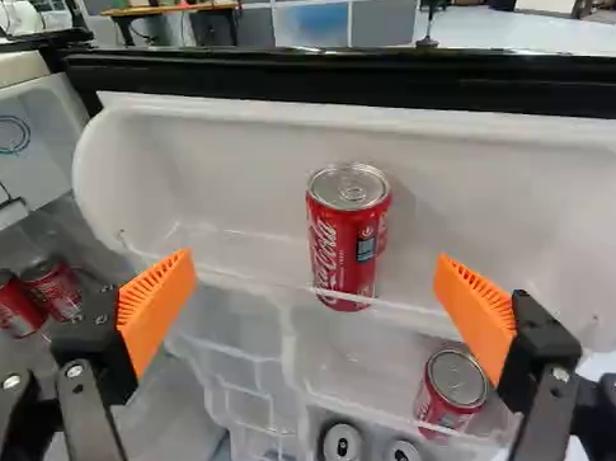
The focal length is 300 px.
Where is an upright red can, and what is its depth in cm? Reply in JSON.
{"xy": [344, 241], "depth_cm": 19.0}
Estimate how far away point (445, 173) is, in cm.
20.7
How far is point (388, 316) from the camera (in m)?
0.224
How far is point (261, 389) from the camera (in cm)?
36.8
